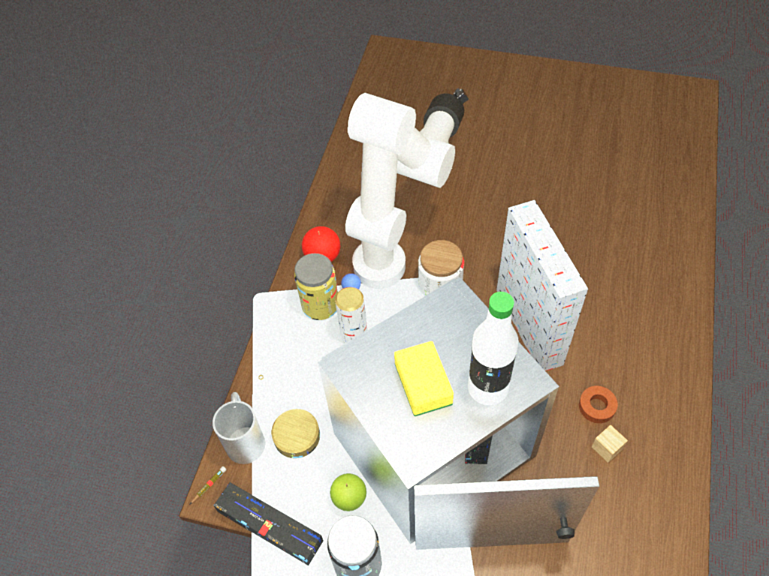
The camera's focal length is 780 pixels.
Question: Which is nearer to the camera, would you say: the sponge at (423, 379) or the box at (540, 285)?
Answer: The sponge

Question: What depth does the camera see the jar at (439, 265) at (feet)?
Answer: 4.9 ft

Question: What's the range from the camera to the point at (625, 428) (feet)?
Answer: 4.6 ft

